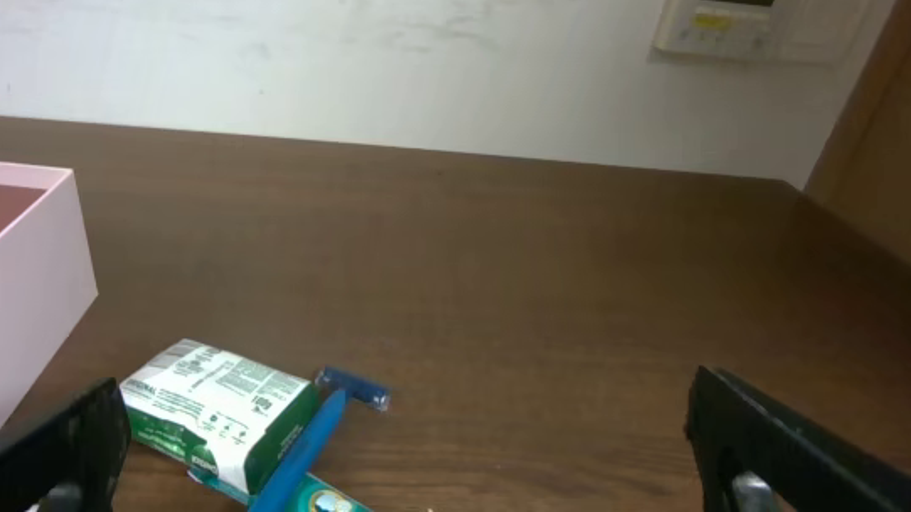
Horizontal alignment with the green box @ 218,401 requires moving which way, left or right? Format: JSON
Answer: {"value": "left"}
how far do I still have to push forward to be even with the green box @ 218,401
Use mm. Format: JSON
Answer: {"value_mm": 119}
